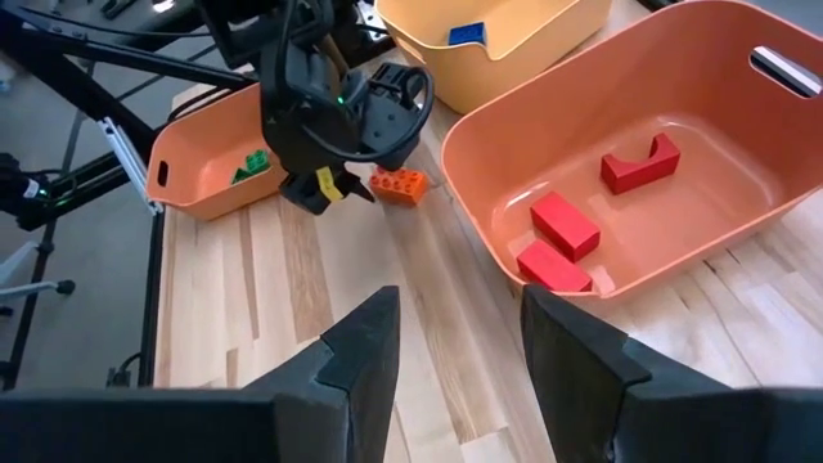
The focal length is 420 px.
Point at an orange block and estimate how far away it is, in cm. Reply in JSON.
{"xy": [399, 187], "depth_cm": 47.2}
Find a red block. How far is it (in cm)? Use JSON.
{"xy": [624, 175], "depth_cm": 38.5}
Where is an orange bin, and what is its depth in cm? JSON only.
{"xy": [670, 81], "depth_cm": 39.6}
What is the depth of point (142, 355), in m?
0.498
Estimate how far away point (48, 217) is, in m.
0.713
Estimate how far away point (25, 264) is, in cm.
208.7
